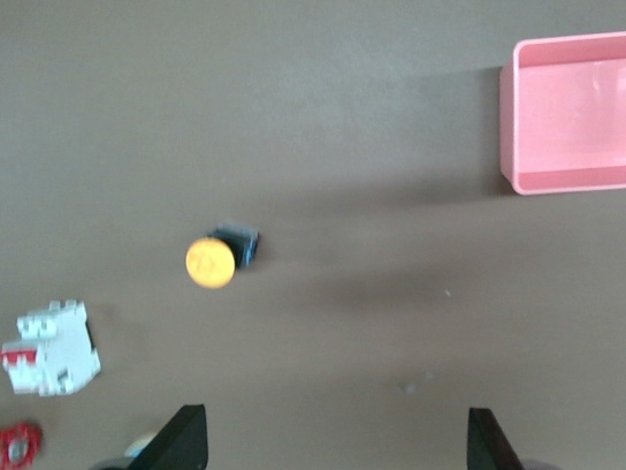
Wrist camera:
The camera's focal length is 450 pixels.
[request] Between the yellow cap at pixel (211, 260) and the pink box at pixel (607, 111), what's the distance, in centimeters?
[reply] about 35.9 cm
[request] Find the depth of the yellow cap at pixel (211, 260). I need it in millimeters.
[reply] about 352 mm
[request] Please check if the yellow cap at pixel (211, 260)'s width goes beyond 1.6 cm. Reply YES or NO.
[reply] YES
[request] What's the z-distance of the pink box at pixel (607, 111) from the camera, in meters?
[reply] about 0.386 m
